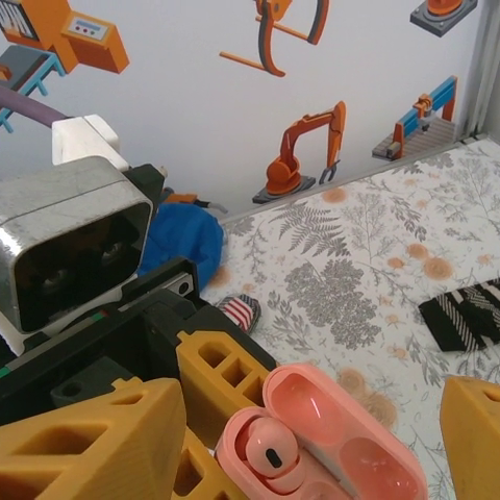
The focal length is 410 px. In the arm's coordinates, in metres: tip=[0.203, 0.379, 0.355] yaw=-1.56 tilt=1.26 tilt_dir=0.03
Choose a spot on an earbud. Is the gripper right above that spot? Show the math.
Earbud: at (271, 447)
Spot straight below the gripper: (323, 466)
Error right in the image ≈ -0.015 m
Error up in the image ≈ 0.004 m
Image right, in the arm's axes = (cos(yaw), sin(yaw)) = (cos(-1.56), sin(-1.56)) = (0.011, -1.000)
Image up, in the arm's axes = (-sin(yaw), cos(yaw)) = (1.000, 0.011)
Move = error right · image right + error up · image up = -0.015 · (0.011, -1.000) + 0.004 · (1.000, 0.011) = (0.004, 0.015) m
New position = tip + move = (0.203, 0.379) + (0.004, 0.015) = (0.207, 0.394) m
Distance to move = √(0.004² + 0.015²) = 0.016 m
Lined up (within 0.02 m)? 0.016 < 0.02, so yes
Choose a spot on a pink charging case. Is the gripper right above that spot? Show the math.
Pink charging case: at (352, 458)
Spot straight below the gripper: (323, 466)
Error right in the image ≈ 0.009 m
Error up in the image ≈ 0.002 m
Image right, in the arm's axes = (cos(yaw), sin(yaw)) = (cos(-1.56), sin(-1.56)) = (0.011, -1.000)
Image up, in the arm's axes = (-sin(yaw), cos(yaw)) = (1.000, 0.011)
Move = error right · image right + error up · image up = 0.009 · (0.011, -1.000) + 0.002 · (1.000, 0.011) = (0.002, -0.009) m
New position = tip + move = (0.203, 0.379) + (0.002, -0.009) = (0.205, 0.370) m
Distance to move = √(0.002² + (-0.009)²) = 0.009 m
Lined up (within 0.02 m)? 0.009 < 0.02, so yes
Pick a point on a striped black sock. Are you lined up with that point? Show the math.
Striped black sock: at (470, 318)
Spot straight below the gripper: (323, 466)
Error right in the image ≈ 0.169 m
Error up in the image ≈ 0.250 m
Image right, in the arm's axes = (cos(yaw), sin(yaw)) = (cos(-1.56), sin(-1.56)) = (0.011, -1.000)
Image up, in the arm's axes = (-sin(yaw), cos(yaw)) = (1.000, 0.011)
Move = error right · image right + error up · image up = 0.169 · (0.011, -1.000) + 0.250 · (1.000, 0.011) = (0.252, -0.166) m
New position = tip + move = (0.203, 0.379) + (0.252, -0.166) = (0.455, 0.213) m
Distance to move = √(0.252² + (-0.166)²) = 0.302 m
Lined up (within 0.02 m)? 0.302 ≥ 0.02, so no
